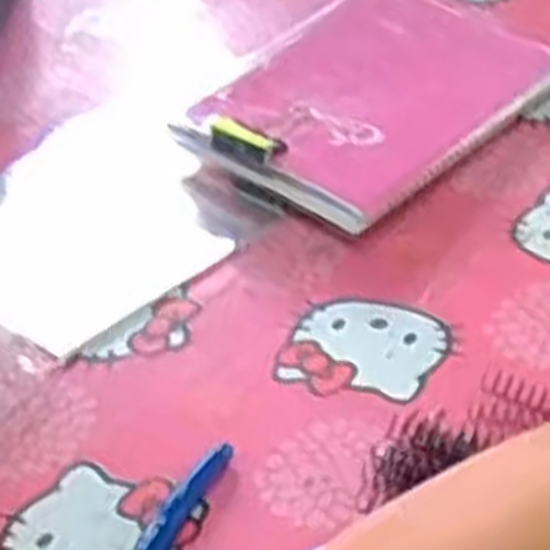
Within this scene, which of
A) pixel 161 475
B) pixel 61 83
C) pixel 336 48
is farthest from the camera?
pixel 61 83

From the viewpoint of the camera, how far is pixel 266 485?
536mm

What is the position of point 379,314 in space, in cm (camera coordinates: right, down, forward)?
(5.5, 2.0, 61.5)

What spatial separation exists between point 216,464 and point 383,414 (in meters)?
0.083

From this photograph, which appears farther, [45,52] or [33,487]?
[45,52]

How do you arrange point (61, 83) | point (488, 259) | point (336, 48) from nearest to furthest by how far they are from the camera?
point (488, 259), point (336, 48), point (61, 83)

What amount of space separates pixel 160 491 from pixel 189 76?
359mm

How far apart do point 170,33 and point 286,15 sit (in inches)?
3.27

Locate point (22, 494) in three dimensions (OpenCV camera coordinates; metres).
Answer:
(-0.116, 0.101, 0.547)

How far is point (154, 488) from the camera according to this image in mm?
541

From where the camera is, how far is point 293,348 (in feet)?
1.984

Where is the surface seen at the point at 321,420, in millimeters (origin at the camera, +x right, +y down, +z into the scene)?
(22, 70, 563)

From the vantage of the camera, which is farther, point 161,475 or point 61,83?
point 61,83

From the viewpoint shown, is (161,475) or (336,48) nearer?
(161,475)

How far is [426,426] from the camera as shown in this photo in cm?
52.9

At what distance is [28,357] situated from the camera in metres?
0.611

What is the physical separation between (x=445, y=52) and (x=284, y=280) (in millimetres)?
227

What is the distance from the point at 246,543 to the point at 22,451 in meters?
0.126

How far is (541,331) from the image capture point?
0.592 metres

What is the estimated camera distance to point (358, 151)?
0.686 metres

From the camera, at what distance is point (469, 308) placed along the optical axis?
0.614m

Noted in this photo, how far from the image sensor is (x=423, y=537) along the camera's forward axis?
240 millimetres

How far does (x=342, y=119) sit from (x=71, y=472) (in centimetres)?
27.3
